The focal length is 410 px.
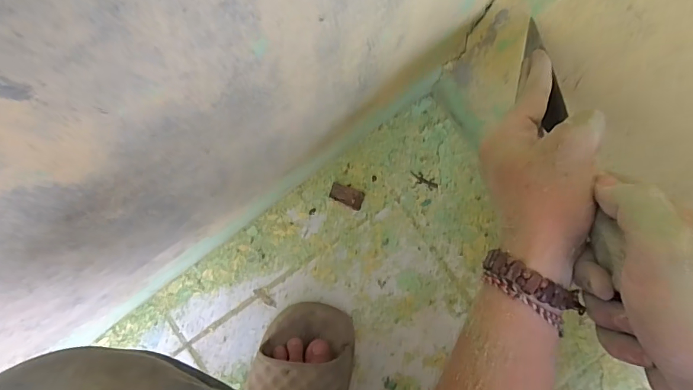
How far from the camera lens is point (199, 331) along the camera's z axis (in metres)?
0.483

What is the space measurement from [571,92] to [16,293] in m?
0.384

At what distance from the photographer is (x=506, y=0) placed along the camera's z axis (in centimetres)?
31.6

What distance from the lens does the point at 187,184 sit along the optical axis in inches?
9.78

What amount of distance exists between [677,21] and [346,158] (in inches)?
13.55

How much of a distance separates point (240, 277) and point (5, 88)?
1.346 feet

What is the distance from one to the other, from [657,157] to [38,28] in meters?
0.345

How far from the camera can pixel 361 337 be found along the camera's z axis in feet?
1.608

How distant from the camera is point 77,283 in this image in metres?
0.271

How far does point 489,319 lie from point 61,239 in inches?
8.64

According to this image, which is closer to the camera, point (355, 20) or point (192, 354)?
point (355, 20)

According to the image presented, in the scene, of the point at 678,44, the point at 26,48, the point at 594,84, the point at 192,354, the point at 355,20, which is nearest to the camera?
the point at 26,48

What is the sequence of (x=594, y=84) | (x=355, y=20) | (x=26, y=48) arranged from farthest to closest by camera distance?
(x=594, y=84)
(x=355, y=20)
(x=26, y=48)

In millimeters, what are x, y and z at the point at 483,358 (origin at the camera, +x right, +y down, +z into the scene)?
(72, 85, 216)

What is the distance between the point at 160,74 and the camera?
0.137m

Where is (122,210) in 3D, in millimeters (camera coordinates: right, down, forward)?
(-117, 8, 216)

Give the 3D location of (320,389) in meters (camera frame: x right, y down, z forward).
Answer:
(-0.028, 0.205, 0.435)

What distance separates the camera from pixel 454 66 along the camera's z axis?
439 mm

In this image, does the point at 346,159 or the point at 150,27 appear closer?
the point at 150,27

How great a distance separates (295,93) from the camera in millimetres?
232

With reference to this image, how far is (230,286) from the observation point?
1.605ft

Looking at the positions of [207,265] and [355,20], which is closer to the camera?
[355,20]

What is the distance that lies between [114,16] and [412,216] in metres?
0.435
